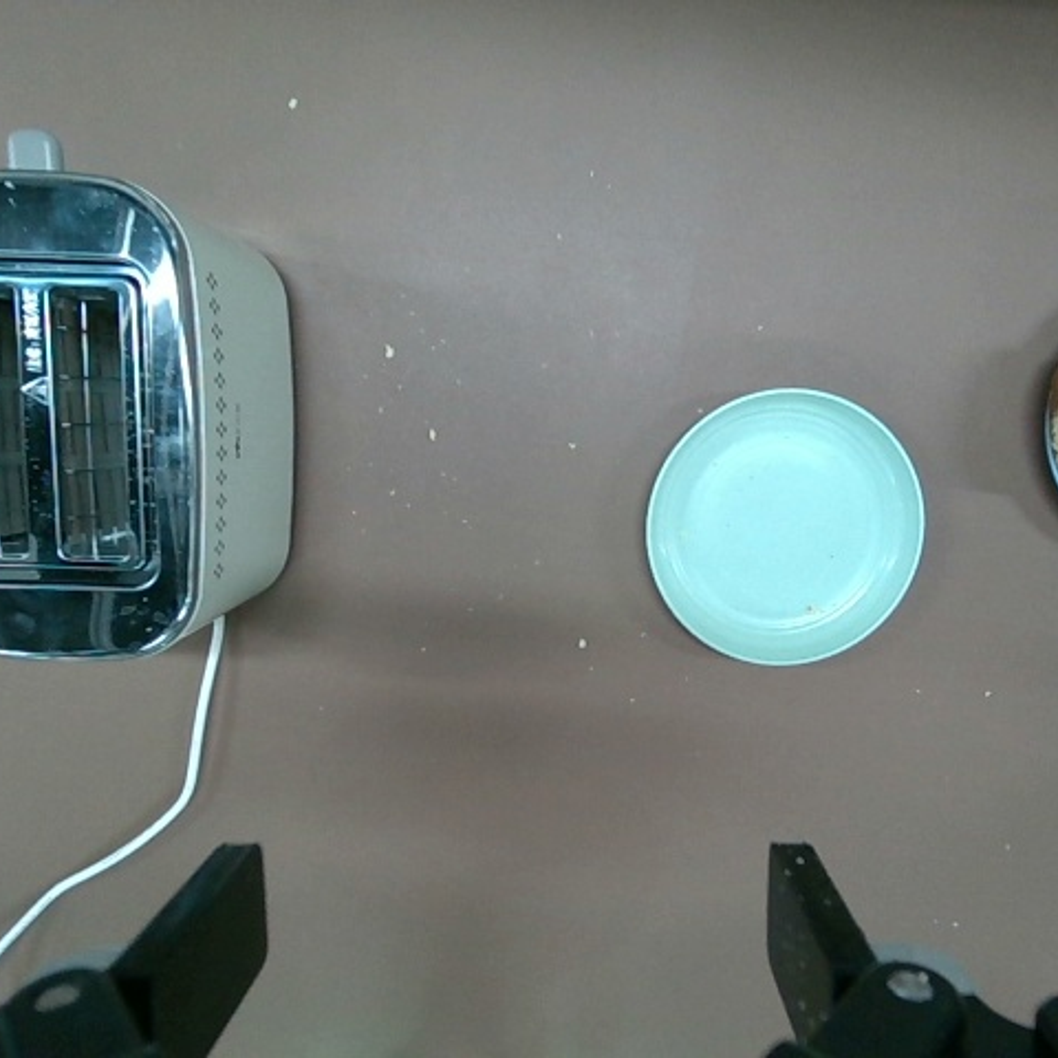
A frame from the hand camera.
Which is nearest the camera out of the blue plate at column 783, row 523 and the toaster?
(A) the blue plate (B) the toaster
B
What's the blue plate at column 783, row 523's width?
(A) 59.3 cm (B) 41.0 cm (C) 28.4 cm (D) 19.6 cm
D
